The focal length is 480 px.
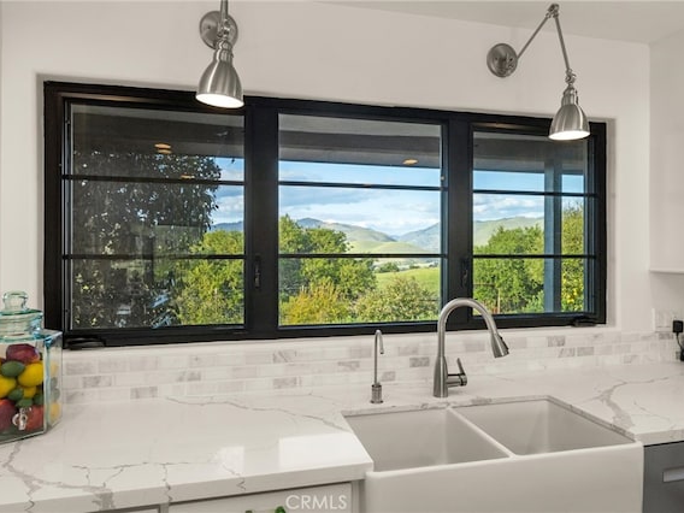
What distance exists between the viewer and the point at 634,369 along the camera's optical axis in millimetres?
2149

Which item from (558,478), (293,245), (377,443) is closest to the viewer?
(558,478)

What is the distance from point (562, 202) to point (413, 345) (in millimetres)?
1051

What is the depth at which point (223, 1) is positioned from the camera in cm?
141

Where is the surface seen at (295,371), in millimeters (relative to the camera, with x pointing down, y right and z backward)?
(447, -181, -1849)

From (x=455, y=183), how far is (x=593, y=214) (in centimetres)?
75

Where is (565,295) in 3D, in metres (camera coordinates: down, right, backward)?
(0.19, 1.08, -2.29)

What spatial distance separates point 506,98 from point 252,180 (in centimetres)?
117

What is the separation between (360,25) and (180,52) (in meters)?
0.73

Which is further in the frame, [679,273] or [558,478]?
[679,273]

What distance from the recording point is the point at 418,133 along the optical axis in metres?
2.12

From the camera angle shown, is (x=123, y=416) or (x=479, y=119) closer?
(x=123, y=416)

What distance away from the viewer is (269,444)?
1.32 m

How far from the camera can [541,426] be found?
5.93 ft

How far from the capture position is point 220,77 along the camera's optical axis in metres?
1.30

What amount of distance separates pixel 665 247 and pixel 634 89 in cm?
76

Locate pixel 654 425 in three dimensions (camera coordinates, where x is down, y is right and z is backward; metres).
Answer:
(0.52, 0.96, -1.46)

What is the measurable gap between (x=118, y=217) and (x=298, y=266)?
715 millimetres

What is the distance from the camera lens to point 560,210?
229 centimetres

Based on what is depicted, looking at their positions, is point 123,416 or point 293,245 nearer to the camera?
point 123,416

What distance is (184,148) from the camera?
73.9 inches

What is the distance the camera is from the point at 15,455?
4.08ft

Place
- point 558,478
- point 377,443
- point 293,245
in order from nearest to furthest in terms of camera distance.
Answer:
1. point 558,478
2. point 377,443
3. point 293,245
